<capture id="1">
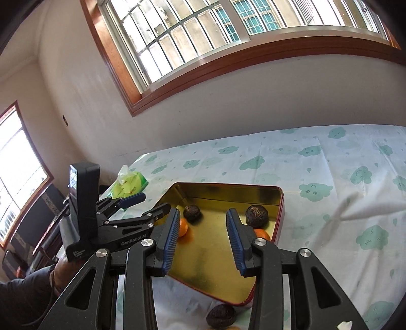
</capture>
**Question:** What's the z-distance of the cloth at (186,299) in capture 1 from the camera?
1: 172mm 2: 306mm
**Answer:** 1: 172mm

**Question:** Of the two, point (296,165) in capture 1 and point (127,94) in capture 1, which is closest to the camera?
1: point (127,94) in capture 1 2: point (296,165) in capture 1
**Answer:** 2: point (296,165) in capture 1

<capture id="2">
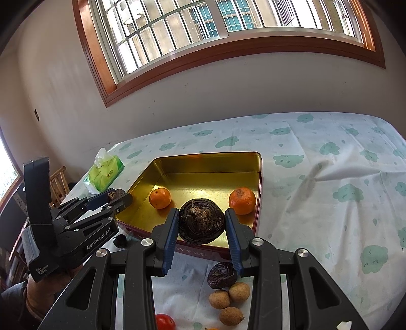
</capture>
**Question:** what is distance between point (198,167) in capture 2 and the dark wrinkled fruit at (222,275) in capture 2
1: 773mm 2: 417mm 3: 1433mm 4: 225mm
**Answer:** 4: 225mm

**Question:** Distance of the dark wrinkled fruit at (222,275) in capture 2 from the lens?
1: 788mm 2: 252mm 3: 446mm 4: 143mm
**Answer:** 4: 143mm

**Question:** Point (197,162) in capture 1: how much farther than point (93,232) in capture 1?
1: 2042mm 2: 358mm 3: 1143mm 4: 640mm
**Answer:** 2: 358mm

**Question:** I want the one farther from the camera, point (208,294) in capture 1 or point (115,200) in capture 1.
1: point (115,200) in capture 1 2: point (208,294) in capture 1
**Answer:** 1: point (115,200) in capture 1

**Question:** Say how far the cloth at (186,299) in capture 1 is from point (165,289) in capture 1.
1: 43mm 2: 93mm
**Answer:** 1: 43mm

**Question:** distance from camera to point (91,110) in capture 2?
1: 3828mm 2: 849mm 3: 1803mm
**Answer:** 2: 849mm

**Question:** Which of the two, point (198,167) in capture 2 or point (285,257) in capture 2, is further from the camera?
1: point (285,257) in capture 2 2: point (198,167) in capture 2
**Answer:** 2: point (198,167) in capture 2

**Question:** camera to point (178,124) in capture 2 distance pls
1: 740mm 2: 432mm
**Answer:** 1: 740mm

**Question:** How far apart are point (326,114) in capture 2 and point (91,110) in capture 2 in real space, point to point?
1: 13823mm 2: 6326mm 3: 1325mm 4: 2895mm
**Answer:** 3: 1325mm

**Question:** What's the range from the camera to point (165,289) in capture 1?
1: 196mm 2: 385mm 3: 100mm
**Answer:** 1: 196mm

